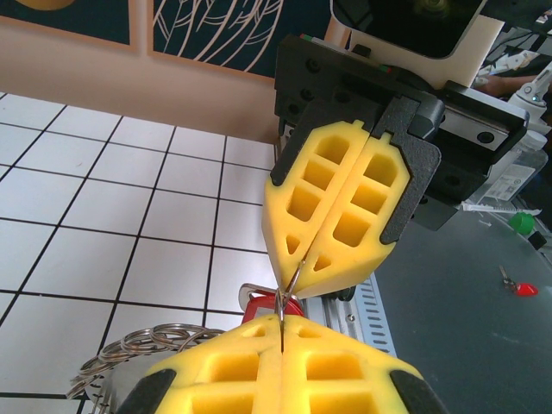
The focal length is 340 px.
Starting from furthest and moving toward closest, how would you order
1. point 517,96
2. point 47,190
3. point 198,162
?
1. point 517,96
2. point 198,162
3. point 47,190

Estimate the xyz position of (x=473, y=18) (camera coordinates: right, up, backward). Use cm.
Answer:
(5.8, 5.6, -9.9)

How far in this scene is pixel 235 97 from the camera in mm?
703

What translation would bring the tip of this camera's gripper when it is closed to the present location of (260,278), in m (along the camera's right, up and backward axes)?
(-0.020, -0.058, -0.361)

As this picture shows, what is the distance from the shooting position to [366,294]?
479mm

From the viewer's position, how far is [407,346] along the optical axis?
43.3 centimetres

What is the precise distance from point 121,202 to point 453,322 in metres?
0.504

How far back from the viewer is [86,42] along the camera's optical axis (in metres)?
0.625

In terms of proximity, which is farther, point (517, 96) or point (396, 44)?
point (517, 96)

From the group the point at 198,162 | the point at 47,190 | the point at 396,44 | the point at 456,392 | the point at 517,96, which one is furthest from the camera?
the point at 517,96

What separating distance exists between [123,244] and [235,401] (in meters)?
0.426

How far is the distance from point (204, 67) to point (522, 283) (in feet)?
2.242

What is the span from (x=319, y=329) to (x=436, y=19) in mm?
98

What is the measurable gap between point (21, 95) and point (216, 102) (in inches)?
15.04

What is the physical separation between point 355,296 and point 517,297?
0.291 m

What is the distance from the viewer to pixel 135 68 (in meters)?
0.657

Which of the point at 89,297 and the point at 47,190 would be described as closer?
the point at 89,297

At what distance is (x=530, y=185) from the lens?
2.554ft

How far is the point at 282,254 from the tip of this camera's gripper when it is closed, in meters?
0.030

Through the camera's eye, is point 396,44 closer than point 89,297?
Yes

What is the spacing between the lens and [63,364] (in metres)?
0.325

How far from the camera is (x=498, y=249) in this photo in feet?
2.058

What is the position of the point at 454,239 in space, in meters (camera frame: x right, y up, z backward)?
(0.330, -0.056, -0.619)

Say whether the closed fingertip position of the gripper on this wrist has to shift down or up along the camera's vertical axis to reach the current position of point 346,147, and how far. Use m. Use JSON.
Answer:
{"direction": "up", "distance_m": 0.057}

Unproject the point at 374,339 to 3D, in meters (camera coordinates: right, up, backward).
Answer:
(0.127, -0.165, -0.428)

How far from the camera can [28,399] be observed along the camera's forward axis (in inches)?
11.78

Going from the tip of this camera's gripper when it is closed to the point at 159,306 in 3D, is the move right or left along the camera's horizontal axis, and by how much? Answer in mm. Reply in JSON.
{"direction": "left", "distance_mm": 134}
